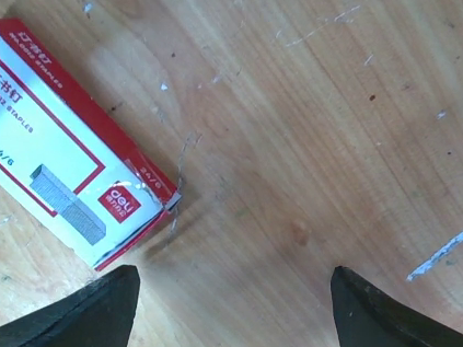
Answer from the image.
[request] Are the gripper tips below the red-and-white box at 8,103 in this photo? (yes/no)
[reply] yes
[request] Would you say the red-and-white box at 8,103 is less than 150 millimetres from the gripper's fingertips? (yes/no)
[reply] yes
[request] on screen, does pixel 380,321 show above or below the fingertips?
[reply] below
